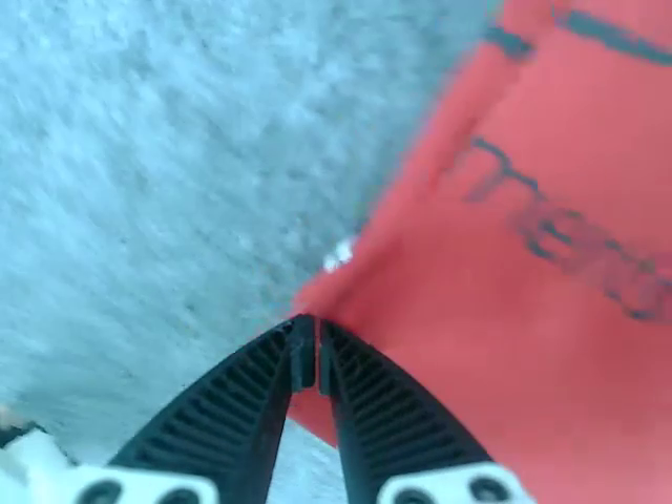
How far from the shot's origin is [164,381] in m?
0.197

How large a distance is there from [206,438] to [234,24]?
0.099 metres

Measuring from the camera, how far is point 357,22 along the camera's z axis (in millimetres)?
118

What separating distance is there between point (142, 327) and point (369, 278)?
9.6 cm

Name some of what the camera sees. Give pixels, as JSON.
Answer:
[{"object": "red shirt", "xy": [503, 315]}]

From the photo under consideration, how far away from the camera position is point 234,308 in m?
0.173

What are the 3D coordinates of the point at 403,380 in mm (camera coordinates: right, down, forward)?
(16, 29, 104)

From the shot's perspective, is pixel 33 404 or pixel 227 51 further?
pixel 33 404

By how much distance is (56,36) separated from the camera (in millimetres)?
133

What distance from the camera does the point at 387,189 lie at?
5.30 inches

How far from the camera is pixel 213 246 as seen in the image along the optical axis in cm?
16.0

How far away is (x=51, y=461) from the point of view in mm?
219

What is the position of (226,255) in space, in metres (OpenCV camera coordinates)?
(-0.036, 0.002, 0.161)

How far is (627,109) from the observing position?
10.4 cm

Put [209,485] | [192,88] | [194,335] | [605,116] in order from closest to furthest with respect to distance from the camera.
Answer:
[209,485] < [605,116] < [192,88] < [194,335]

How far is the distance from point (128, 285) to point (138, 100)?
6.9 centimetres
